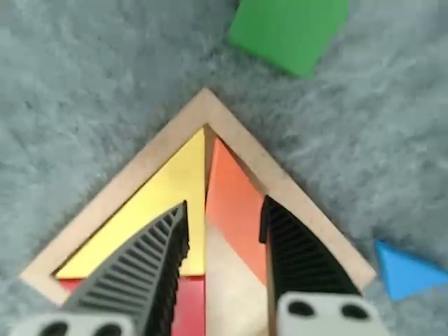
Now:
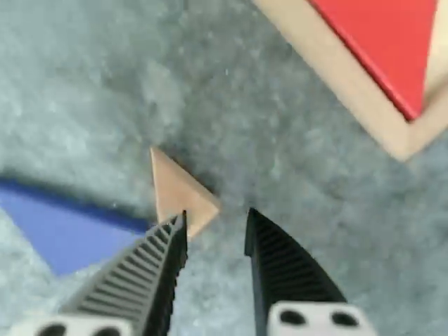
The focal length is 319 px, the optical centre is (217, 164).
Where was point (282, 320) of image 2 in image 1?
on the gripper
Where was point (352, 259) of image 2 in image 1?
out of view
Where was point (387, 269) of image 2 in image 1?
out of view
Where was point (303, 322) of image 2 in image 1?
on the gripper
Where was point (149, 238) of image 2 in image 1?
on the gripper
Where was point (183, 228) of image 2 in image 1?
on the gripper
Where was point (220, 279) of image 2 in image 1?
out of view
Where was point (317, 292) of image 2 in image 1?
on the gripper
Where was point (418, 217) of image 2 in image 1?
out of view
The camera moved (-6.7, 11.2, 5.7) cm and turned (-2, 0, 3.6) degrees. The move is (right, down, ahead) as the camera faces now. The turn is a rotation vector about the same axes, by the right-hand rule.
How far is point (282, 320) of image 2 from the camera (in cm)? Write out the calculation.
Match in image 1: it moves with the camera, so can't triangulate
Depth by eye ≈ 7.2 cm
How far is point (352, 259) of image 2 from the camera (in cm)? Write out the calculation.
Match in image 1: out of view, so can't triangulate
Depth by eye ≈ 13.8 cm
